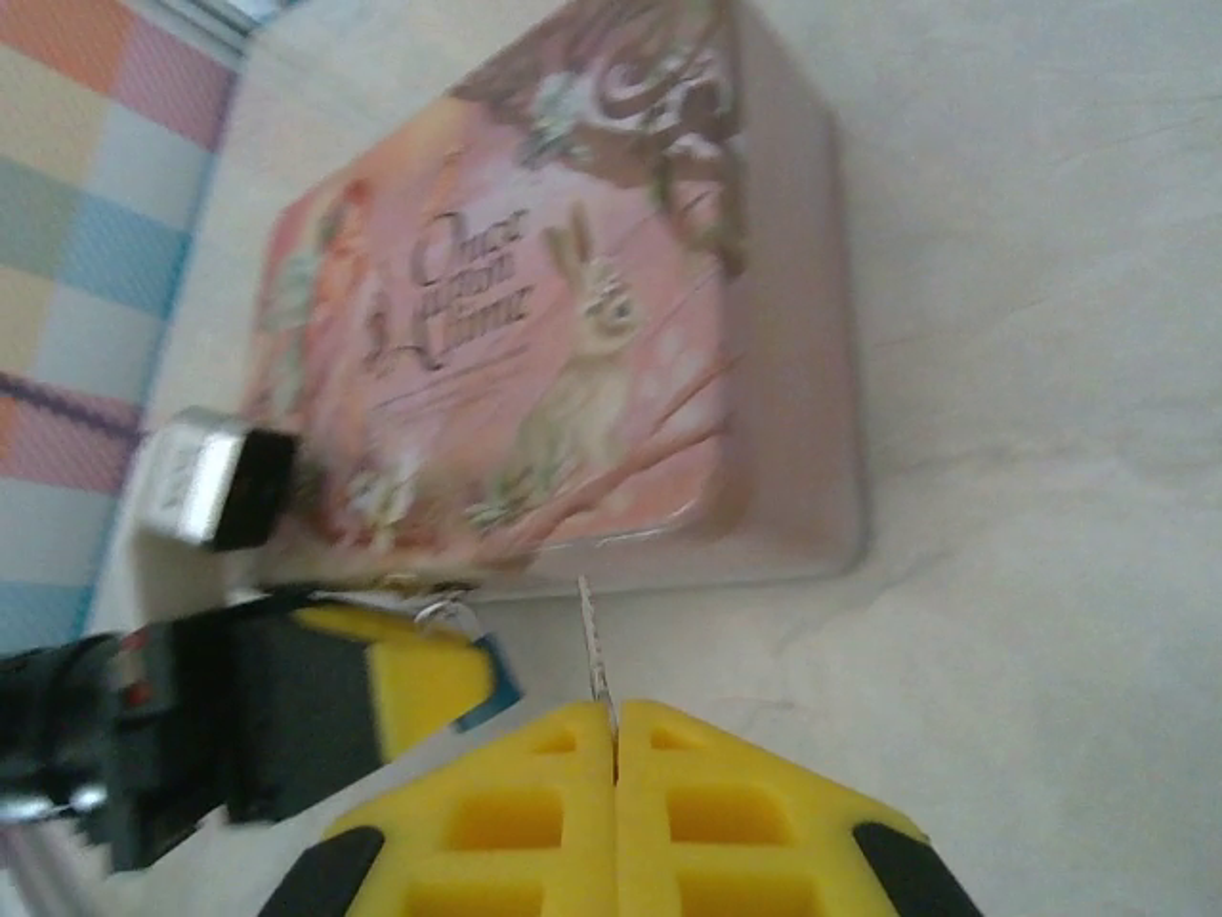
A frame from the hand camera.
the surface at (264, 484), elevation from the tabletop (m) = 0.112
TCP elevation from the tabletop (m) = 0.151
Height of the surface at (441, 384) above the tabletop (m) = 0.095
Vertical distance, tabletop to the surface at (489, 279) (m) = 0.096
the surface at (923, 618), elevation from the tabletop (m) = 0.000
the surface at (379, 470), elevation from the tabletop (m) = 0.095
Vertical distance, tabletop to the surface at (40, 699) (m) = 0.151
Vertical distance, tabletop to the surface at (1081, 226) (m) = 0.000
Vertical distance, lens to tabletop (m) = 0.229
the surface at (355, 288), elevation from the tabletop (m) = 0.096
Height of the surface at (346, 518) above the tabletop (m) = 0.095
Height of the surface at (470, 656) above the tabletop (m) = 0.064
